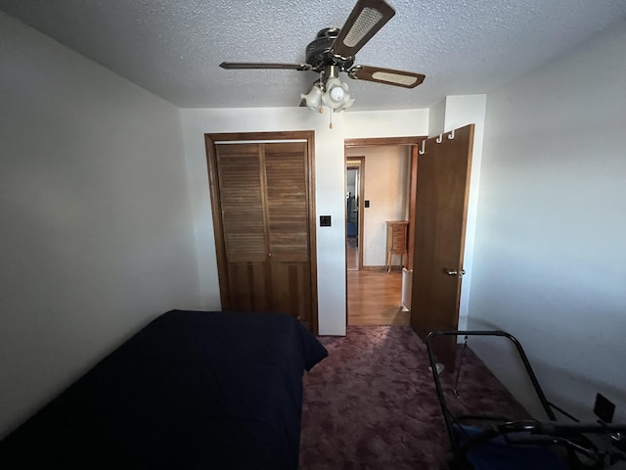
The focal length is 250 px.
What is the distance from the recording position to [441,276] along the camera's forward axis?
6.87 ft

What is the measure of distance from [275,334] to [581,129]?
6.54ft

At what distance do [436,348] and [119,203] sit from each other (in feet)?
8.74

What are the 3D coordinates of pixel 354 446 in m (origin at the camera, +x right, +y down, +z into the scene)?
(0.25, 1.27, 1.49)

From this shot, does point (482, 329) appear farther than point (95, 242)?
Yes

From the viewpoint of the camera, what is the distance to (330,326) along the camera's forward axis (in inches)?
103

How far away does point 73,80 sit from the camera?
1.26 metres

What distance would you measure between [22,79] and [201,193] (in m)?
1.39

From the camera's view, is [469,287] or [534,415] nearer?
[534,415]

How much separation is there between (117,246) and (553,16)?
2.45 metres

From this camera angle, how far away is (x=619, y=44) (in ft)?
3.69

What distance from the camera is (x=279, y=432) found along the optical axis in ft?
3.17

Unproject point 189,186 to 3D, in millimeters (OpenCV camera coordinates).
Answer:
(-1185, -464, 2371)

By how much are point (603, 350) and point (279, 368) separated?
1.59 metres

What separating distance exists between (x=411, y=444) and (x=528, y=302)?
3.82ft

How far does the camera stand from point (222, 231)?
2496mm

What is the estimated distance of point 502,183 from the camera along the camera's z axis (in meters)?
1.85

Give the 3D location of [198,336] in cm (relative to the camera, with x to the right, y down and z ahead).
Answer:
(-69, 61, 149)

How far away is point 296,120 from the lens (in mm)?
2268

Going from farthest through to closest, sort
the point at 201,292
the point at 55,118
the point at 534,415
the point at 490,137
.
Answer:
the point at 201,292 → the point at 490,137 → the point at 534,415 → the point at 55,118

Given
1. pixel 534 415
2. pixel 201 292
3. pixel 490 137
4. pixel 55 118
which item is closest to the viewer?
pixel 55 118

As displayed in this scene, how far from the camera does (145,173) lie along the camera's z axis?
1767 mm

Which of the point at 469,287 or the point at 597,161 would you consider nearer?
the point at 597,161
